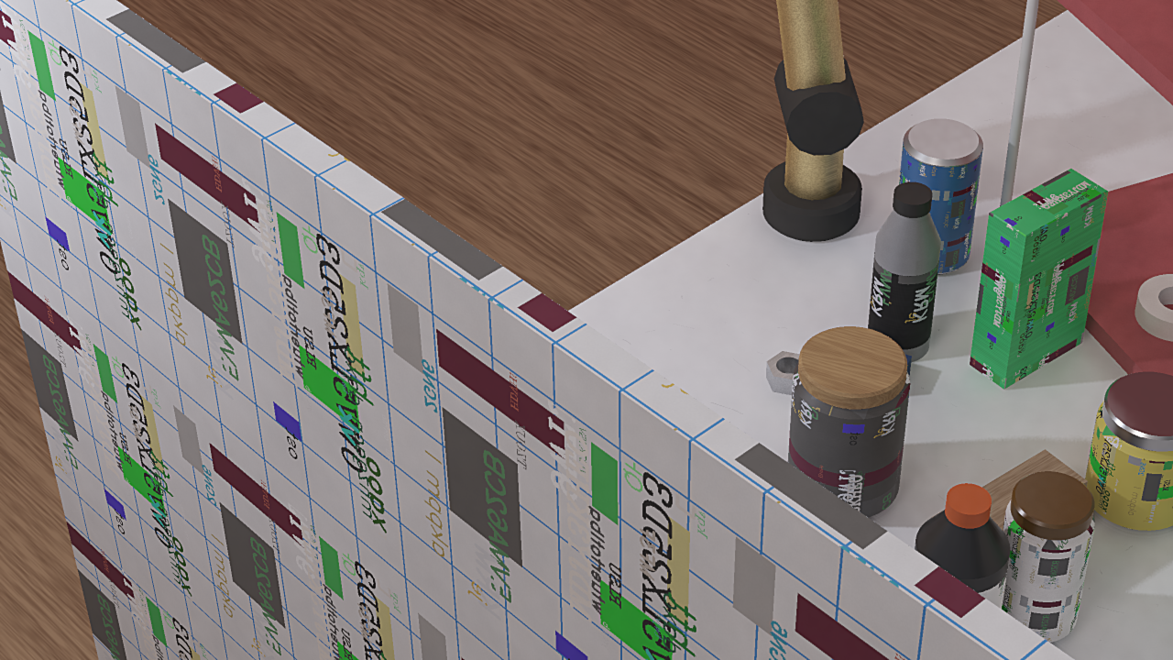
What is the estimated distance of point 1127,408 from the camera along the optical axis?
1635 millimetres

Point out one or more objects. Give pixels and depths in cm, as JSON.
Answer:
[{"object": "jar", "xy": [850, 415], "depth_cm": 161.3}, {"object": "box", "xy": [1036, 277], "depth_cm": 173.6}]

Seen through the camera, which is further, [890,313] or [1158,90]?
[890,313]

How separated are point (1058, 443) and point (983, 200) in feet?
1.033

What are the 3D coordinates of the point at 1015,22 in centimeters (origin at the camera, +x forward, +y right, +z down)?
(353.8, 68.0, -48.7)

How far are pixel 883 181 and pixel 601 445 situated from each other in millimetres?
1083

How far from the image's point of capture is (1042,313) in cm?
177.1

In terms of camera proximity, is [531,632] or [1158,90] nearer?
[531,632]

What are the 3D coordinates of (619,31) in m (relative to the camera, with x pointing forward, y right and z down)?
(3.535, 0.051, -0.472)

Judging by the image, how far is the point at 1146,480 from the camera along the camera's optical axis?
64.35 inches

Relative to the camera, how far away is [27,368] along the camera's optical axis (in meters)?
2.940

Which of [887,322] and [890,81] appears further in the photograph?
[890,81]

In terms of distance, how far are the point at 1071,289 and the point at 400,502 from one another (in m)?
0.796

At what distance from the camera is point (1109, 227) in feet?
6.325

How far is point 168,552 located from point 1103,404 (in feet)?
2.250

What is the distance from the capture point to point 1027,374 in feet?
5.930

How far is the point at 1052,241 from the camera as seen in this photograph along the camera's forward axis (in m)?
1.723

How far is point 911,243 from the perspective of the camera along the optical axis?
1749 millimetres
